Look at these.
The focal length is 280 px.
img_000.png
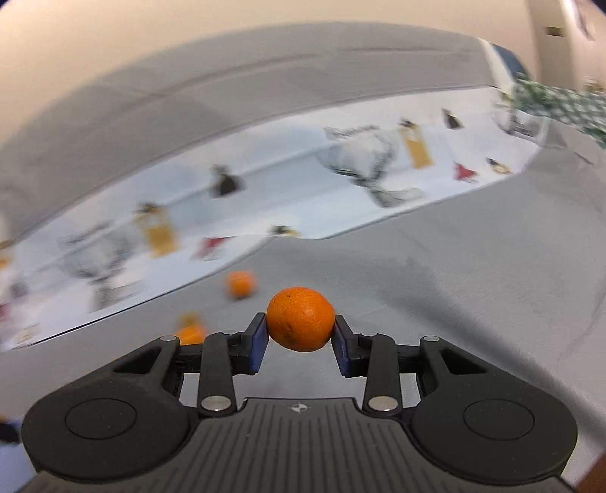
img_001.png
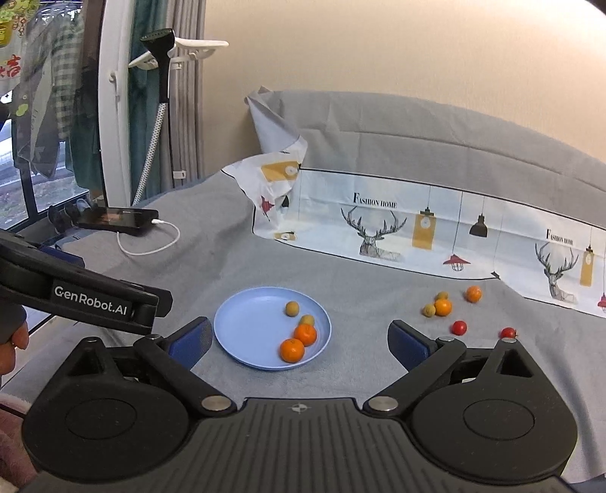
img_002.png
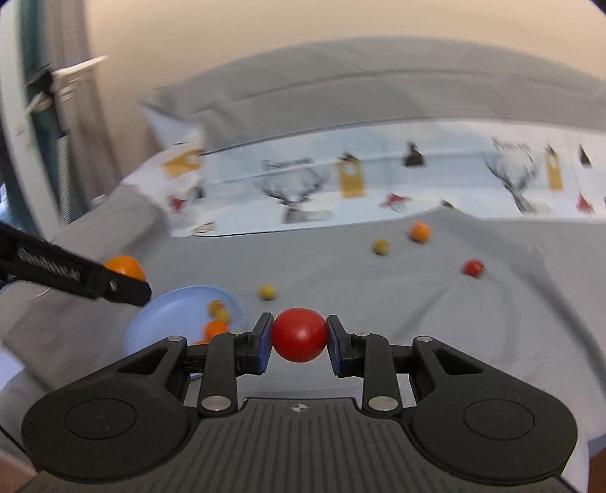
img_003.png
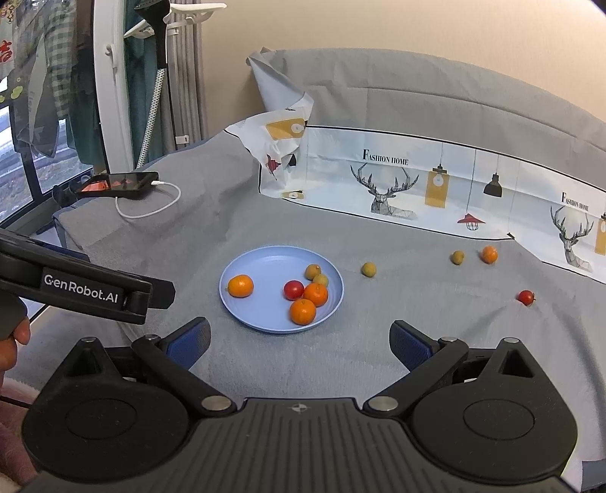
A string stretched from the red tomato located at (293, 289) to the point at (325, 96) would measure 55.8 centimetres.
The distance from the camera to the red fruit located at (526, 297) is 41.3 centimetres.
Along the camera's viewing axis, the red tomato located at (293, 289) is 42.9 centimetres out.
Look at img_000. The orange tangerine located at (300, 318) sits 12.1 centimetres from the camera.
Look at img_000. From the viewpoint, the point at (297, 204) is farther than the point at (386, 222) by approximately 7.6 centimetres.
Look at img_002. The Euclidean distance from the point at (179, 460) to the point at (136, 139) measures 118.6 centimetres.
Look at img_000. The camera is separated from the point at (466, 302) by 27.1 centimetres.
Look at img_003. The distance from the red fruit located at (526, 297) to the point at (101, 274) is 60.9 centimetres.
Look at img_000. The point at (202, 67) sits 44.5 centimetres from the camera.
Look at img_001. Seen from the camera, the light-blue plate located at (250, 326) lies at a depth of 46.6 centimetres.
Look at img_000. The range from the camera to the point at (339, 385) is 24.7 centimetres.
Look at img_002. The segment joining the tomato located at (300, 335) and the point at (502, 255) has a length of 47.8 centimetres.
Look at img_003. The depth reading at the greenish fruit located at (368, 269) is 48.9 centimetres.
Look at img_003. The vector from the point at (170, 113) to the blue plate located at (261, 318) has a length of 85.2 centimetres.
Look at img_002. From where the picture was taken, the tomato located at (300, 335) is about 11.9 centimetres away.
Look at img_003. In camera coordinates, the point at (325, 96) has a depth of 69.3 centimetres.
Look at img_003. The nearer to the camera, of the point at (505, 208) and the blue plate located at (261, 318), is the blue plate located at (261, 318).
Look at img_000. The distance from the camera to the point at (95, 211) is 45.6 centimetres.
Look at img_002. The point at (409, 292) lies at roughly 40.7 centimetres from the camera.
